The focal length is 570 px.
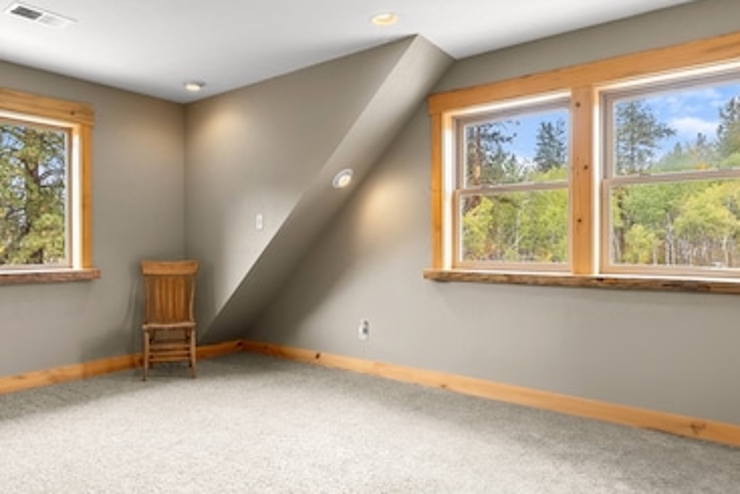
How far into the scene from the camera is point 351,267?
4666mm

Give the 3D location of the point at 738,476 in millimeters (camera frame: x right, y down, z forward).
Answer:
(1600, 1020, 2735)

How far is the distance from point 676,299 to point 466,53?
2.01m

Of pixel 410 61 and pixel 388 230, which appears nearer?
pixel 410 61

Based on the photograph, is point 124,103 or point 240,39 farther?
point 124,103

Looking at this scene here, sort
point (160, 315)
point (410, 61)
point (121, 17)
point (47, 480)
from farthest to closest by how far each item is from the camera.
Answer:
1. point (160, 315)
2. point (410, 61)
3. point (121, 17)
4. point (47, 480)

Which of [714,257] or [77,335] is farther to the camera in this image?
[77,335]

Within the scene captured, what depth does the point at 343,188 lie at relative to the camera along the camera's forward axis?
4.50 m

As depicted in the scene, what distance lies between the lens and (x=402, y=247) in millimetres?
4394

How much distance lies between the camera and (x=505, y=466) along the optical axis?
2755 millimetres

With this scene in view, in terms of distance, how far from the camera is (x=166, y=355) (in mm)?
4345

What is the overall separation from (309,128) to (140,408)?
2253mm

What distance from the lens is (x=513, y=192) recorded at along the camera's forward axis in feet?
13.3

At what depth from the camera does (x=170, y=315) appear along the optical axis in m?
4.53

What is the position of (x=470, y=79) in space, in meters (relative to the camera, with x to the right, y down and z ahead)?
(0.66, -1.15, 4.10)

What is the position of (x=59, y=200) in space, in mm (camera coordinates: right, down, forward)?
(-2423, -363, 4157)

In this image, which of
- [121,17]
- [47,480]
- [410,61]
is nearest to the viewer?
[47,480]

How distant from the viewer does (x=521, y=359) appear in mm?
3829

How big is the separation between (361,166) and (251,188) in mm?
900

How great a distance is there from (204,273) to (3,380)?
1.77 m

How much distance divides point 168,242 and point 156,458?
102 inches

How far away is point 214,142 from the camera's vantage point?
479cm

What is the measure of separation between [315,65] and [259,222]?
4.11 feet
